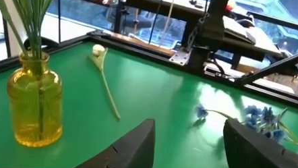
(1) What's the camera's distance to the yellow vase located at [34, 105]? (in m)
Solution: Maybe 0.292 m.
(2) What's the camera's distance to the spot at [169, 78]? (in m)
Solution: Maybe 0.630 m.
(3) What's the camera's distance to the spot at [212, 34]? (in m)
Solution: Maybe 0.598 m.
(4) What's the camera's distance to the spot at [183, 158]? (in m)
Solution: Maybe 0.358 m.
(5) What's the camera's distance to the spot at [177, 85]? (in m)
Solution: Maybe 0.595 m.
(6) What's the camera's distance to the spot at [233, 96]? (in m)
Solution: Maybe 0.605 m.
